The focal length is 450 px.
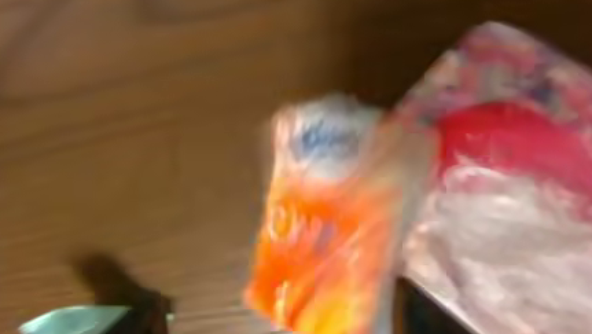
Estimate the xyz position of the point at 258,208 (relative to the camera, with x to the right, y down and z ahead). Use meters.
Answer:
(-0.019, 0.021, 0.232)

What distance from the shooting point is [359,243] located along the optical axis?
0.437ft

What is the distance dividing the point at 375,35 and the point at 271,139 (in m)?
0.070

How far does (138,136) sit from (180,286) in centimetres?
8.8

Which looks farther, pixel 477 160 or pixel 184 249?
pixel 184 249

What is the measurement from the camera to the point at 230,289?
24.3 centimetres

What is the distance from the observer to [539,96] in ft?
0.456

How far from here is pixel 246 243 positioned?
23.7 cm

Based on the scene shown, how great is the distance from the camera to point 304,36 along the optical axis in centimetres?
21.4

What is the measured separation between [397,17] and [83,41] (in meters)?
0.175

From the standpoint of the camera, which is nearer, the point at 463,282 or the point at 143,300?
the point at 463,282

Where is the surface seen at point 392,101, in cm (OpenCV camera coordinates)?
(4.4, -3.0, 20.8)

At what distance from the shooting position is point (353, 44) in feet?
0.686

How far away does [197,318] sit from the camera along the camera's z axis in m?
0.251

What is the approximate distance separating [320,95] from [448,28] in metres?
0.063

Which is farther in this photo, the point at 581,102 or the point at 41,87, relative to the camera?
the point at 41,87

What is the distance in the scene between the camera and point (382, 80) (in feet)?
0.681

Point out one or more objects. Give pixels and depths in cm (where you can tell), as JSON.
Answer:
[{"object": "orange packet", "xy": [327, 230]}, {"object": "pink packet", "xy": [545, 230], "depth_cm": 13.5}]
